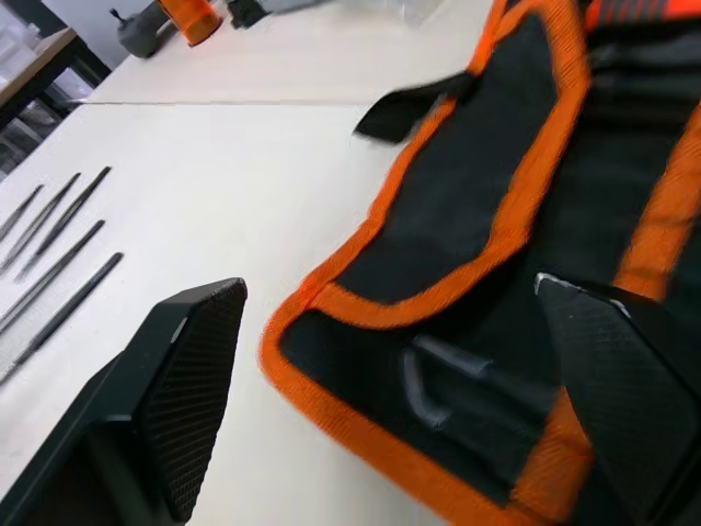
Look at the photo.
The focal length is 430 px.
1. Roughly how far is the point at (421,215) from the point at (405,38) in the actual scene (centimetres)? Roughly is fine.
Just about 15 cm.
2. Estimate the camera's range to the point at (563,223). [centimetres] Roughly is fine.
I'd estimate 12 cm.
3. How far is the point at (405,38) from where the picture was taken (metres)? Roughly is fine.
0.25 m or so.
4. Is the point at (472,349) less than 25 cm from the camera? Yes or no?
yes
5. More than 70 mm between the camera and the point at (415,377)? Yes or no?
yes
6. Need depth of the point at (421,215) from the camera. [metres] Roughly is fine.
The camera is 0.16 m from the point at (421,215).
